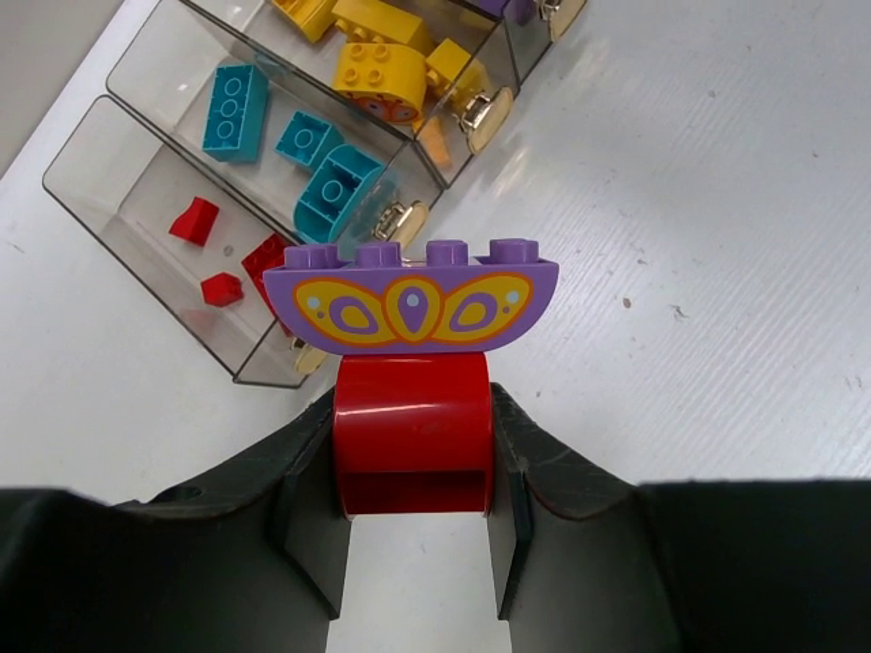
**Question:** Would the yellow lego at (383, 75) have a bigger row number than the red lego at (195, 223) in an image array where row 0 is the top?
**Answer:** no

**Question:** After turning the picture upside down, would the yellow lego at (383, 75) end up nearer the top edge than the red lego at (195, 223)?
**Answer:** no

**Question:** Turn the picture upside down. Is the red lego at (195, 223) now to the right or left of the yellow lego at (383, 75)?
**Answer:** right

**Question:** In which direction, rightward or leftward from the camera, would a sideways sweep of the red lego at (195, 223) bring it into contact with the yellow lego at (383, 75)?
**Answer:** rightward

